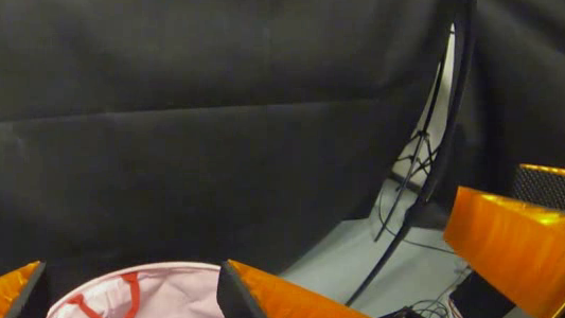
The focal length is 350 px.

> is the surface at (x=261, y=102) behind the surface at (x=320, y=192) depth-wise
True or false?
False
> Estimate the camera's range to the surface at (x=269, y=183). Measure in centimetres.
78.6 centimetres
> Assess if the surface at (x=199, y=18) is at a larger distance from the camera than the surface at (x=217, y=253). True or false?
False
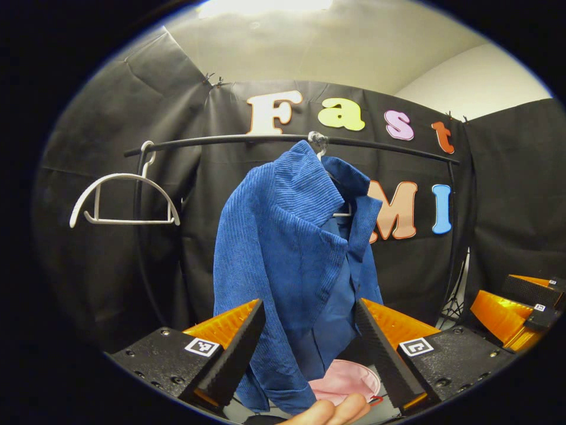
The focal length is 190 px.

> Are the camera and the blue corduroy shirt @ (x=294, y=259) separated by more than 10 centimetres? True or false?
True
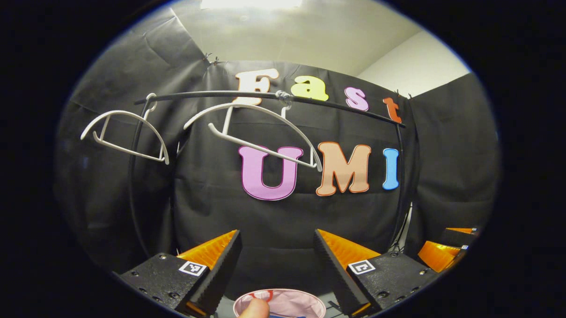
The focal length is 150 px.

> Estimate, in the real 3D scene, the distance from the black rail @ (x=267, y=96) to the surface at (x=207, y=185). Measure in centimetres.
54.9 centimetres
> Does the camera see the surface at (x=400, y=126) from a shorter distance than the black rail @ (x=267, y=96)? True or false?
False
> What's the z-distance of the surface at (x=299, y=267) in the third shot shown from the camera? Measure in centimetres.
61.1 centimetres
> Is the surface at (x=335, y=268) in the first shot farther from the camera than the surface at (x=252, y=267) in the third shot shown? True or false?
True
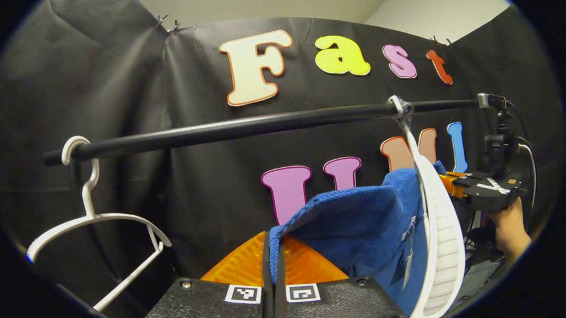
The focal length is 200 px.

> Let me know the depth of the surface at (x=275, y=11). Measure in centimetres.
132.2 centimetres
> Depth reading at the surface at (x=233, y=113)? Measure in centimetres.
55.7 centimetres
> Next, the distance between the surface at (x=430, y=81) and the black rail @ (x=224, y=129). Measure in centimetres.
104.2 centimetres
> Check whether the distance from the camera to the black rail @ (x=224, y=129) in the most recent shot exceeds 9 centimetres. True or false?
True
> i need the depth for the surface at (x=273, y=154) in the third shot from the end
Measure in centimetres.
73.7 centimetres
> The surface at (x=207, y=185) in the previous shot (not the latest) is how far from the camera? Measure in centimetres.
64.0 centimetres
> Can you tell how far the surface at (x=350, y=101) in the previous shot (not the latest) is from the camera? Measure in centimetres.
82.3 centimetres
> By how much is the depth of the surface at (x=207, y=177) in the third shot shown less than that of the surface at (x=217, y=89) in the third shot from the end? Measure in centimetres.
11.3 centimetres
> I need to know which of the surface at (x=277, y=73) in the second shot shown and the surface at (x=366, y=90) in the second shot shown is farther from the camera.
The surface at (x=277, y=73) in the second shot shown
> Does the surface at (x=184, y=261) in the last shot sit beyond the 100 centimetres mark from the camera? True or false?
False
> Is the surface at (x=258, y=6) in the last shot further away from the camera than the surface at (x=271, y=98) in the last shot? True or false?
True
